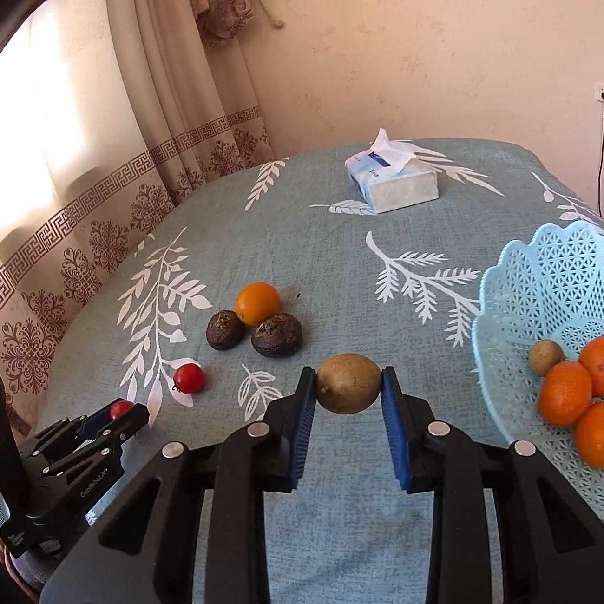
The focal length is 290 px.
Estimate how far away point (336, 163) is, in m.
0.47
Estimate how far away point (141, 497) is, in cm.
4.5
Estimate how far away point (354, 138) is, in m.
1.00
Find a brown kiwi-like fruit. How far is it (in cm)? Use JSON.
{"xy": [348, 384], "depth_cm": 10.7}
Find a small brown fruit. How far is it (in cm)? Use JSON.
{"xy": [545, 357], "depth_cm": 14.6}
